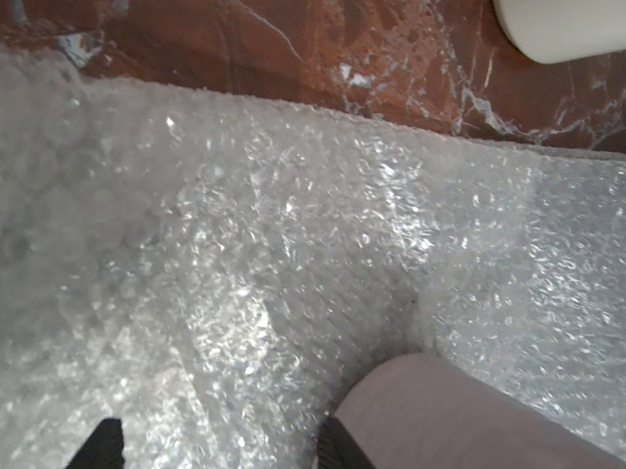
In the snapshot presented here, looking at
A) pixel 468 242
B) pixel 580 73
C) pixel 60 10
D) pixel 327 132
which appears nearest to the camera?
pixel 60 10

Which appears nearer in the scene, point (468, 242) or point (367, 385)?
point (367, 385)

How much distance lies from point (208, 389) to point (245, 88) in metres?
0.110

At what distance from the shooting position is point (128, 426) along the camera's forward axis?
134mm

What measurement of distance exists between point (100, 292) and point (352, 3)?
0.490 ft

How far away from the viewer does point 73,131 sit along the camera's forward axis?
112 millimetres

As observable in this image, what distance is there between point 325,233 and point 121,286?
8.8 cm

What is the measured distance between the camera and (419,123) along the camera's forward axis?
20.4cm

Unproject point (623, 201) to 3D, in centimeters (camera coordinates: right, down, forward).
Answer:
(20.0, -2.3, 32.2)

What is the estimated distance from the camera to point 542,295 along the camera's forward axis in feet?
0.916

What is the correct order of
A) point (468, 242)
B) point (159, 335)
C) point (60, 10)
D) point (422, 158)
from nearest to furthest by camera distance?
point (60, 10) → point (159, 335) → point (422, 158) → point (468, 242)

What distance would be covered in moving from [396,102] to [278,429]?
14.5cm

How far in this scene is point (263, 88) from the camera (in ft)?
0.498

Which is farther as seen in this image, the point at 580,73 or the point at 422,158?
the point at 580,73

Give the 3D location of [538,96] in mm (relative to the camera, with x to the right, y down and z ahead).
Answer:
(121, -74, 256)

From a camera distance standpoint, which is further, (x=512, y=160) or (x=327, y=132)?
(x=512, y=160)

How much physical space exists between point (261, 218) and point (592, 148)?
0.237m

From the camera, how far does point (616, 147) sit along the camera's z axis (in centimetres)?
31.1

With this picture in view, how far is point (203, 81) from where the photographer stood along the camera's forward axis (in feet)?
0.449

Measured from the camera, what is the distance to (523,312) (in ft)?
0.884

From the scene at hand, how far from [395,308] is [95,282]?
140mm

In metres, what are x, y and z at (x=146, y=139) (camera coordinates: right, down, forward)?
(-0.057, -0.031, 0.127)

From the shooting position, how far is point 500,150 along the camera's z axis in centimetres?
24.0
